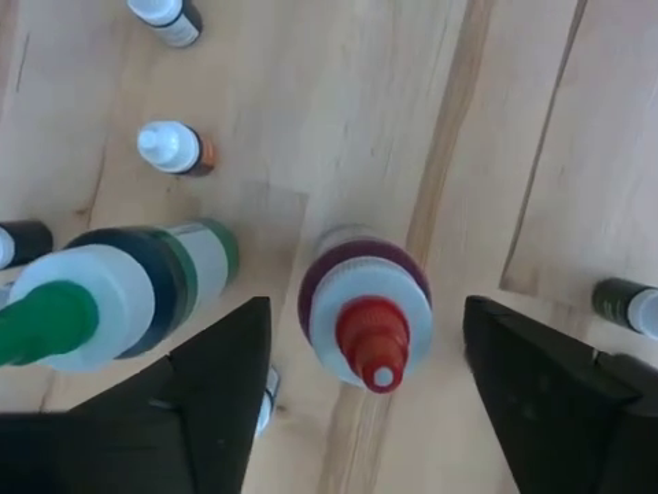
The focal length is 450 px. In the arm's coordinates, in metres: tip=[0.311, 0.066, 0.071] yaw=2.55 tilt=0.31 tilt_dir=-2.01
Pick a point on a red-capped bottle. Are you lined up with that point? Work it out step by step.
Red-capped bottle: at (362, 314)
Spot straight below the gripper: (377, 321)
Gap right in the picture: about -0.004 m
Gap up in the picture: about 0.007 m
Picture right, in the arm's axes = (cos(yaw), sin(yaw)) = (cos(2.55), sin(2.55)) = (-0.830, 0.558)
Picture up, in the arm's axes = (-sin(yaw), cos(yaw)) = (-0.558, -0.830)
Move = gap right * picture right + gap up * picture up = -0.004 * (-0.830, 0.558) + 0.007 * (-0.558, -0.830) = (-0.001, -0.008) m
Target = tip + move = (0.311, 0.066) + (-0.001, -0.008) = (0.310, 0.058) m
Length of the move = sqrt((-0.001)^2 + (-0.008)^2) = 0.008 m
Lined up (within 0.02 m)? 0.008 < 0.02, so yes
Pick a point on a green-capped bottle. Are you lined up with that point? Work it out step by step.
Green-capped bottle: at (91, 302)
Spot straight below the gripper: (377, 321)
Gap right in the picture: about -0.061 m
Gap up in the picture: about 0.007 m
Picture right, in the arm's axes = (cos(yaw), sin(yaw)) = (cos(2.55), sin(2.55)) = (-0.830, 0.558)
Picture up, in the arm's axes = (-sin(yaw), cos(yaw)) = (-0.558, -0.830)
Move = gap right * picture right + gap up * picture up = -0.061 * (-0.830, 0.558) + 0.007 * (-0.558, -0.830) = (0.047, -0.040) m
Target = tip + move = (0.311, 0.066) + (0.047, -0.040) = (0.358, 0.026) m
Length of the move = sqrt(0.047^2 + (-0.040)^2) = 0.062 m
Lined up (within 0.02 m)? 0.062 >= 0.02, so no
